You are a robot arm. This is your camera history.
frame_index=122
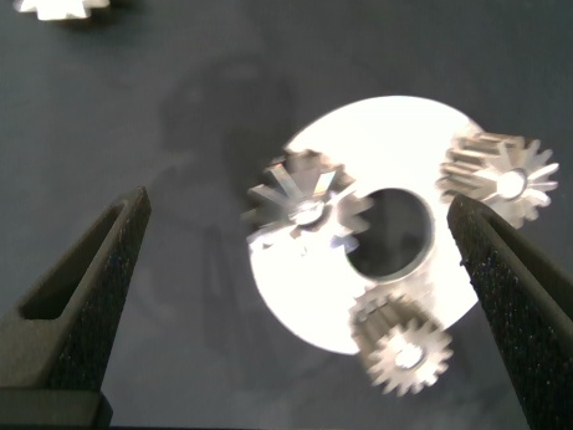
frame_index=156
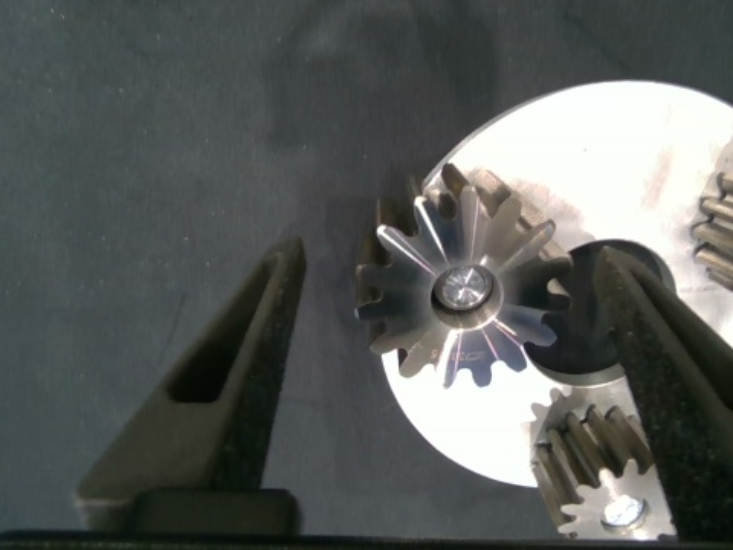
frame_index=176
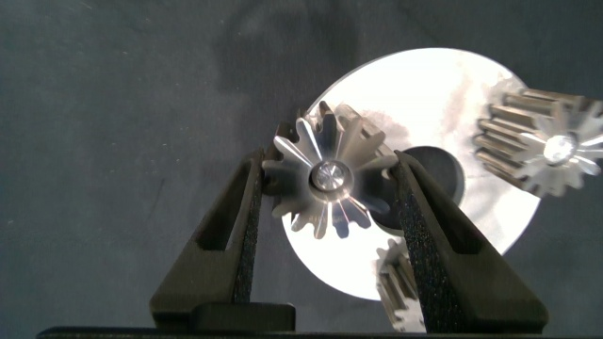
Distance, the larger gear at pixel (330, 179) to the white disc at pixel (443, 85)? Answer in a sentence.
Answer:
Going straight from the larger gear at pixel (330, 179) to the white disc at pixel (443, 85) covers 7.1 cm.
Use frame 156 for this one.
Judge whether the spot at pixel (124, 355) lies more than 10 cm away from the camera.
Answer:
yes
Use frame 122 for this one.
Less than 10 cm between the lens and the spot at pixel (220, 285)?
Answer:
no
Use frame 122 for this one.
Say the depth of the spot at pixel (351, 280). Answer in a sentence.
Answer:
Measured from the camera, the spot at pixel (351, 280) is 21.5 cm away.
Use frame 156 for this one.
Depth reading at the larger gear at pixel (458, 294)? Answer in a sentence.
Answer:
The scene depth at the larger gear at pixel (458, 294) is 11.6 cm.
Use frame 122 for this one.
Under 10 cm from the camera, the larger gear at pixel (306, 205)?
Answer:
no
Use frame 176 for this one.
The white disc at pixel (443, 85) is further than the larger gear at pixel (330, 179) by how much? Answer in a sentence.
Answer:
Seen from the camera, the white disc at pixel (443, 85) lies further off than the larger gear at pixel (330, 179) by about 2.3 cm.
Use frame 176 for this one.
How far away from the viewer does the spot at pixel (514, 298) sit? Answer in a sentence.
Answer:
The spot at pixel (514, 298) lies at roughly 6.7 cm from the camera.
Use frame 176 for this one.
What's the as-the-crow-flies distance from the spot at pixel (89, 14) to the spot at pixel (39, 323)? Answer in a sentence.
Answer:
The estimated distance from the spot at pixel (39, 323) to the spot at pixel (89, 14) is 17.2 cm.
